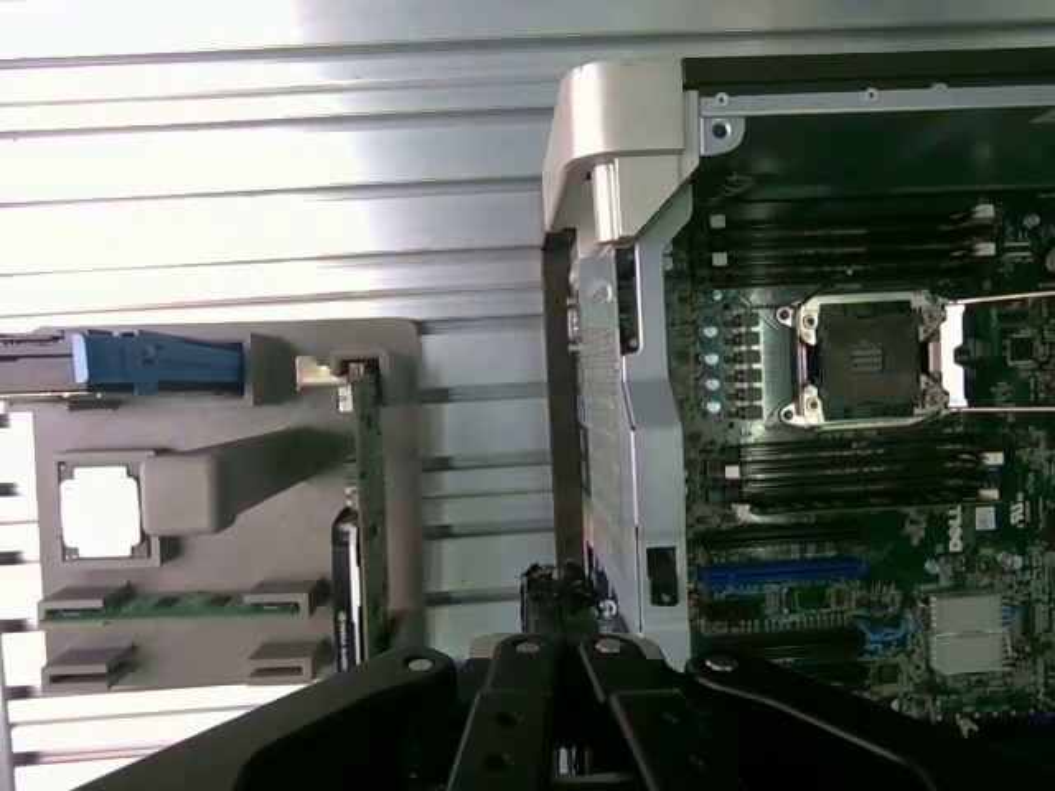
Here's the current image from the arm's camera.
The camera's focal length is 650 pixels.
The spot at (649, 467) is 6.6 inches above the tabletop.
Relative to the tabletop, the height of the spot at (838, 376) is 0.7 inches.
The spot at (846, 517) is 0.6 inches above the tabletop.
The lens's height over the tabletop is 14.8 inches.
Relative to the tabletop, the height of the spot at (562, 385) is 0.6 inches.
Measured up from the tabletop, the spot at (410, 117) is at 0.0 inches.
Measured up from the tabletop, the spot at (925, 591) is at 0.6 inches.
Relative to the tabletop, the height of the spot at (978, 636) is 0.8 inches.
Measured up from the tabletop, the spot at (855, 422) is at 0.7 inches.
